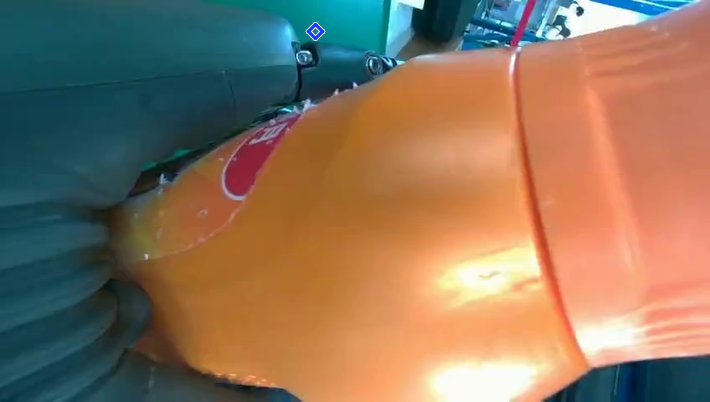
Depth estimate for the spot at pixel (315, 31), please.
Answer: Approximately 51.9 cm
